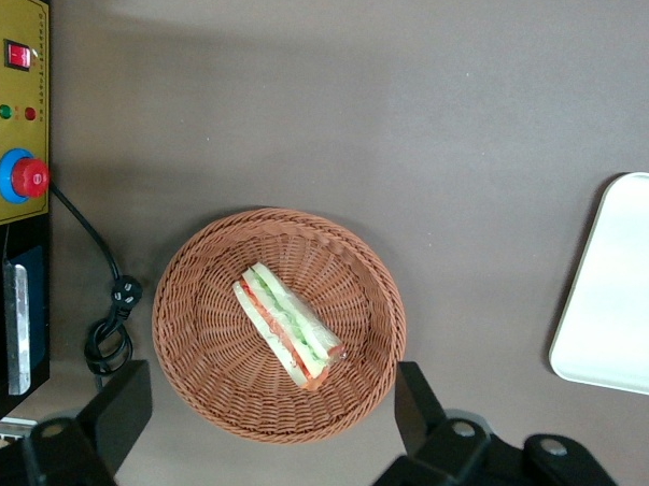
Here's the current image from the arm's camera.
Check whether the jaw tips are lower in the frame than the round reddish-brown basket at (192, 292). yes
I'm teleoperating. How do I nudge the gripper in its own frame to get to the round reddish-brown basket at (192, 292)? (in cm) left by 12.7, down by 7.7 and forward by 33.9
